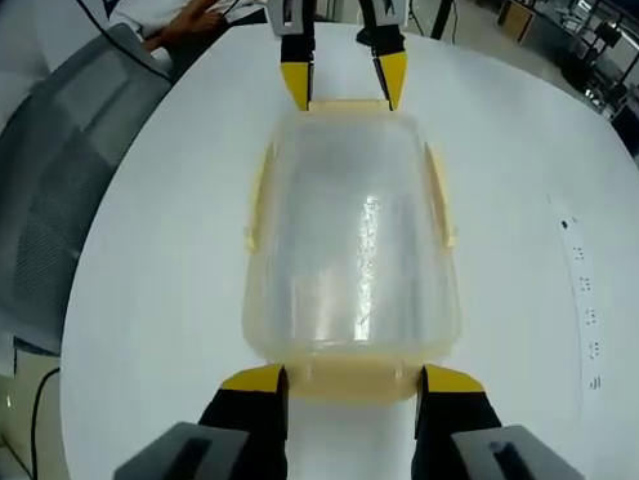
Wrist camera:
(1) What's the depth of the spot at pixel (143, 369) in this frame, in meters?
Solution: 0.181
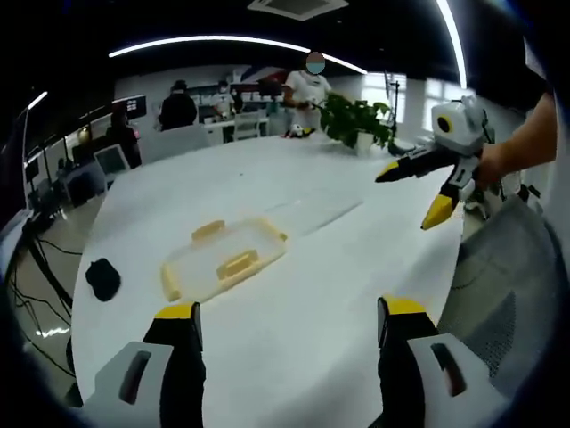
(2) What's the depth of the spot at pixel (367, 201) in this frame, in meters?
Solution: 0.427
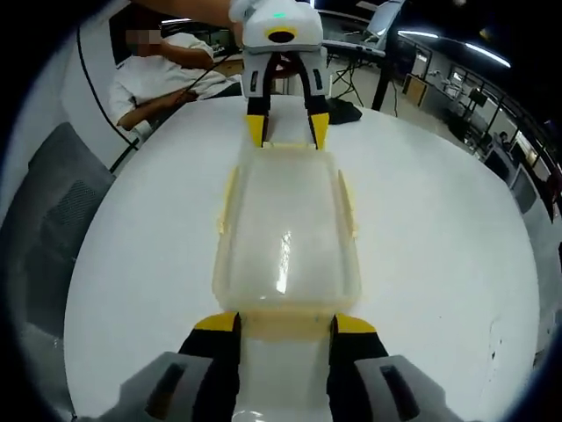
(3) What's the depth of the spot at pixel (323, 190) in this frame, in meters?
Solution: 0.176
